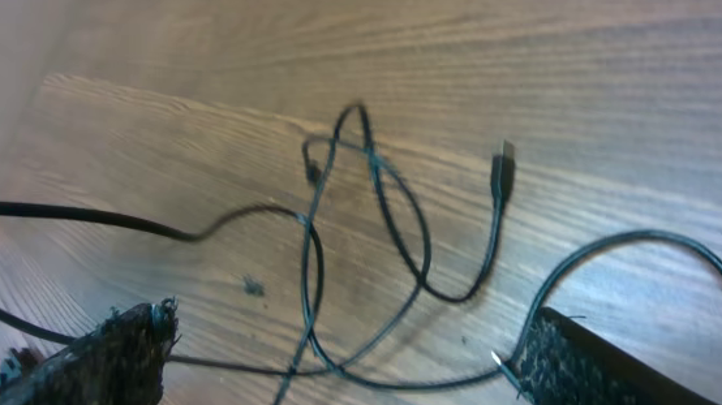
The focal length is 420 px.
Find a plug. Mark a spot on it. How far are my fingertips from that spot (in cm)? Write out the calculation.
Where the fingertips would meet: pixel (351, 327), depth ≈ 9.5 cm
Plug: pixel (502, 181), depth ≈ 29.5 cm
Forward = object depth − fingertip depth = 29.5 − 9.5 = 20.0 cm
Right of the fingertips ≈ 10.5 cm
Down from the fingertips ≈ -2.8 cm
Straight-line distance = √(forward² + right² + down²) = √(20.0² + 10.5² + (-2.8)²) = 22.8 cm
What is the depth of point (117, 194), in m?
0.548
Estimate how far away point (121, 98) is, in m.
0.631
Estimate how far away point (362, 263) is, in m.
0.330
